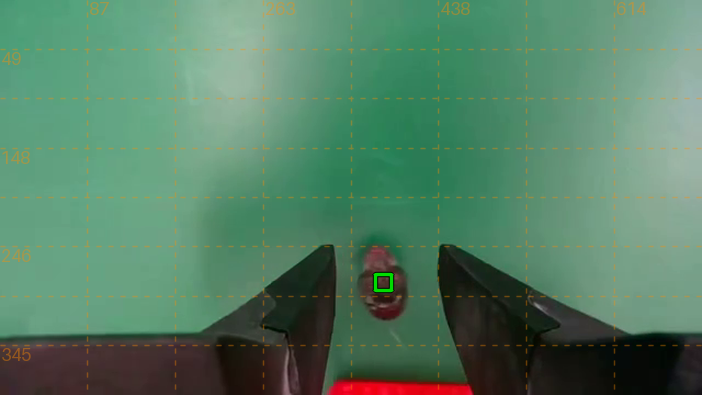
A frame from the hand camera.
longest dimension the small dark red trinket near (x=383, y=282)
approximately 24mm
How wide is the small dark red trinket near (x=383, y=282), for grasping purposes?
approximately 16mm
